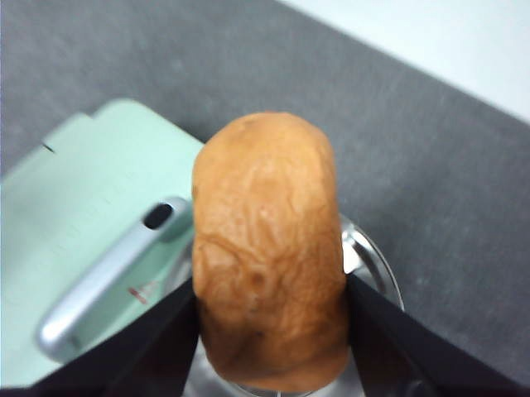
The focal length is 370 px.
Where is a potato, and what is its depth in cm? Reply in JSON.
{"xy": [270, 247], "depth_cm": 9.9}
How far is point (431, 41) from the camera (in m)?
0.48
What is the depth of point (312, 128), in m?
0.12
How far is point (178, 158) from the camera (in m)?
0.34
